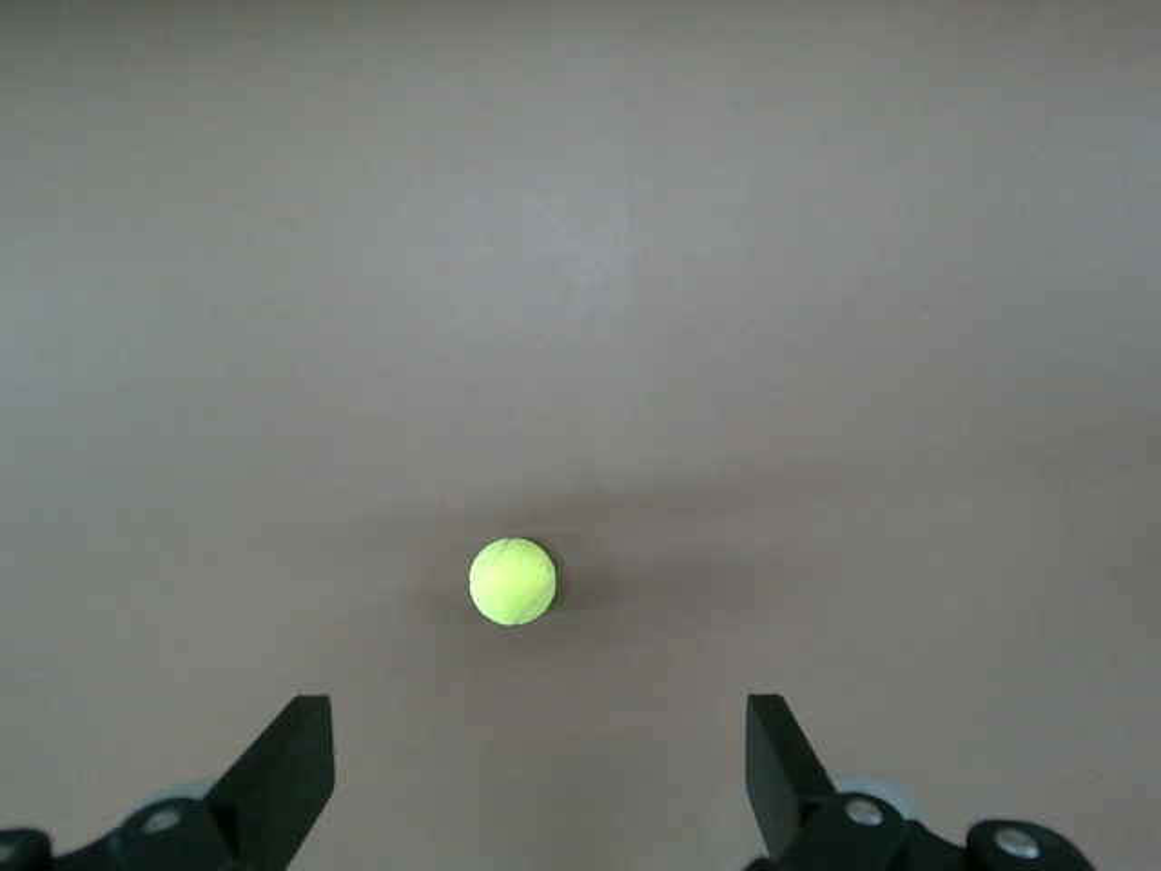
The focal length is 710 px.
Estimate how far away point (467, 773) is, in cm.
58.5
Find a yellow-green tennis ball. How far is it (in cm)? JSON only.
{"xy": [514, 572], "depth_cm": 51.3}
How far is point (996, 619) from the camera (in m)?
0.56
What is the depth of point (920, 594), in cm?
55.9
